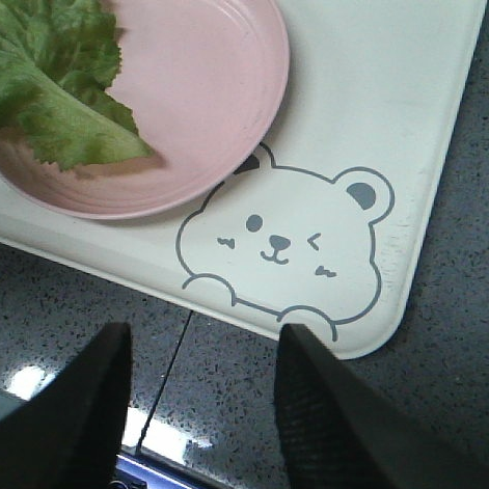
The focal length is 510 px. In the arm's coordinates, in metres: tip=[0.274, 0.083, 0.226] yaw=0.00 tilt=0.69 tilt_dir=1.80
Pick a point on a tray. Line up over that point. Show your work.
Tray: at (308, 238)
Spot straight below the gripper: (252, 376)
Error right in the picture ≈ 0.032 m
Error up in the picture ≈ 0.074 m
Picture right, in the arm's axes = (cos(yaw), sin(yaw)) = (cos(0.00), sin(0.00)) = (1.000, 0.000)
Picture up, in the arm's axes = (-sin(yaw), cos(yaw)) = (0.000, 1.000)
Move = error right · picture right + error up · picture up = 0.032 · (1.000, 0.000) + 0.074 · (0.000, 1.000) = (0.032, 0.074) m
Goal = tip + move = (0.274, 0.083) + (0.032, 0.074) = (0.306, 0.157) m
Length of the move = √(0.032² + 0.074²) = 0.081 m
Lined up before moving (within 0.02 m)? 0.081 ≥ 0.02, so no
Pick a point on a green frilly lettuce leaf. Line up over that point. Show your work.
Green frilly lettuce leaf: at (30, 64)
Spot straight below the gripper: (252, 376)
Error right in the picture ≈ -0.130 m
Error up in the picture ≈ 0.180 m
Picture right, in the arm's axes = (cos(yaw), sin(yaw)) = (cos(0.00), sin(0.00)) = (1.000, 0.000)
Picture up, in the arm's axes = (-sin(yaw), cos(yaw)) = (0.000, 1.000)
Move = error right · picture right + error up · picture up = -0.130 · (1.000, 0.000) + 0.180 · (0.000, 1.000) = (-0.130, 0.180) m
Goal = tip + move = (0.274, 0.083) + (-0.130, 0.180) = (0.144, 0.263) m
Length of the move = √((-0.130)² + 0.180²) = 0.222 m
Lined up before moving (within 0.02 m)? 0.222 ≥ 0.02, so no
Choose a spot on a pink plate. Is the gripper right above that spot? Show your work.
Pink plate: at (202, 78)
Spot straight below the gripper: (252, 376)
Error right in the picture ≈ -0.030 m
Error up in the picture ≈ 0.182 m
Picture right, in the arm's axes = (cos(yaw), sin(yaw)) = (cos(0.00), sin(0.00)) = (1.000, 0.000)
Picture up, in the arm's axes = (-sin(yaw), cos(yaw)) = (0.000, 1.000)
Move = error right · picture right + error up · picture up = -0.030 · (1.000, 0.000) + 0.182 · (0.000, 1.000) = (-0.030, 0.182) m
Goal = tip + move = (0.274, 0.083) + (-0.030, 0.182) = (0.244, 0.265) m
Length of the move = √((-0.030)² + 0.182²) = 0.184 m
Lined up (within 0.02 m)? 0.184 ≥ 0.02, so no
